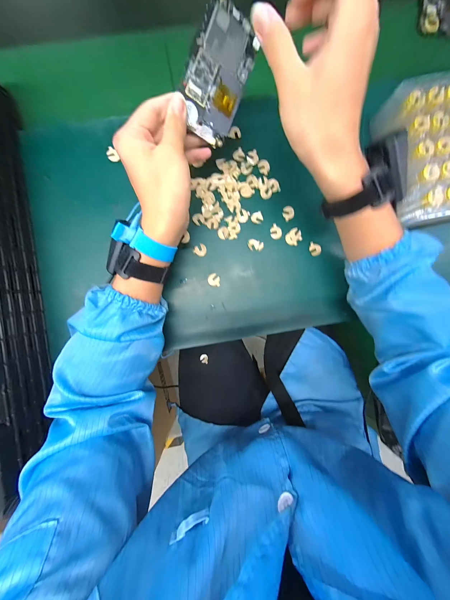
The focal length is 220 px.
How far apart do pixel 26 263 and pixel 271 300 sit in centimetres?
36.2

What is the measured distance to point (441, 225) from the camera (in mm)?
357

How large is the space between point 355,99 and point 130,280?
0.898ft

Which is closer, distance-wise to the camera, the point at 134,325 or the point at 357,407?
the point at 134,325

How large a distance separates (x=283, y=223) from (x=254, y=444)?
1.021 feet

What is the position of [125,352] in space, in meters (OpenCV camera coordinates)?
(-0.125, 0.066, 0.273)

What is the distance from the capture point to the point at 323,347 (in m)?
0.529

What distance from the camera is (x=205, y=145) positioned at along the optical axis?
267 mm

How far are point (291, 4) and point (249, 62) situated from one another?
0.197ft

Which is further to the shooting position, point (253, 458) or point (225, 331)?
point (225, 331)

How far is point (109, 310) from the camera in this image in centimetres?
25.4

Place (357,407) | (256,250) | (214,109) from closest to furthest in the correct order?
(214,109) < (256,250) < (357,407)

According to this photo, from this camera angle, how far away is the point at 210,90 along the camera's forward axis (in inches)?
9.64

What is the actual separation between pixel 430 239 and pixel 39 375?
51.8 cm

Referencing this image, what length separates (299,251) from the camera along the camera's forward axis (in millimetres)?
335

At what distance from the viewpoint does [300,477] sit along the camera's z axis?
235 mm

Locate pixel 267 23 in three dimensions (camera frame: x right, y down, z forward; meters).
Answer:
(0.036, -0.229, 0.181)

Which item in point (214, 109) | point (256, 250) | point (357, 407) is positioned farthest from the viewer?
point (357, 407)

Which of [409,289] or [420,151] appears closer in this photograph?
[409,289]

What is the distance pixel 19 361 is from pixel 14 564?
20.2 centimetres

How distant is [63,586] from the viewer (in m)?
0.156

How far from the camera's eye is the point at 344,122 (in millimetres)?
184

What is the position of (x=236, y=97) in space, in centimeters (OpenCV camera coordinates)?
(1.3, -23.5, 25.4)
